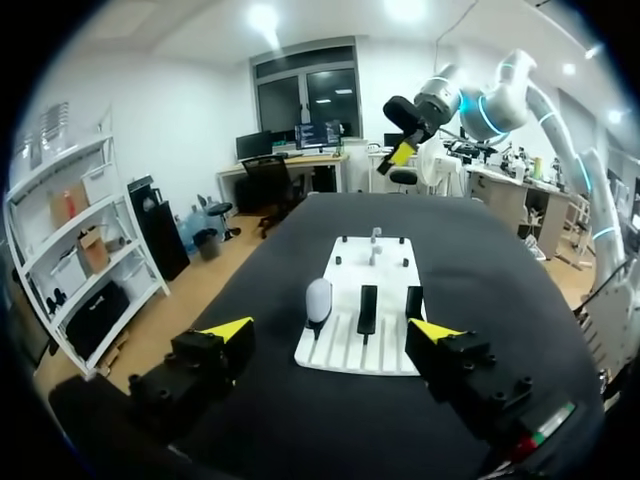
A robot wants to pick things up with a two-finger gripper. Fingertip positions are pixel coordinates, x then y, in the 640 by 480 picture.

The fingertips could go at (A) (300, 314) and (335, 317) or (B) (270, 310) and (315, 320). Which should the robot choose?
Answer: A

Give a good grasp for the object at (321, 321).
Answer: [[301, 306], [337, 311]]

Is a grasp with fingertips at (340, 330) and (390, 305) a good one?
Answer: Yes

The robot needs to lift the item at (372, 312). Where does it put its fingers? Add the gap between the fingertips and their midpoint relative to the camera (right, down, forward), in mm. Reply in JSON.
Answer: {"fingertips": [[350, 318], [383, 319]], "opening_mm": 42, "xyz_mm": [47, 93, 248]}

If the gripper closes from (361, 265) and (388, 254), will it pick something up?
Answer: Yes

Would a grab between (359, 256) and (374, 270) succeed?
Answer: No

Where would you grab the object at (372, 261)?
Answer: [[363, 262], [387, 257]]

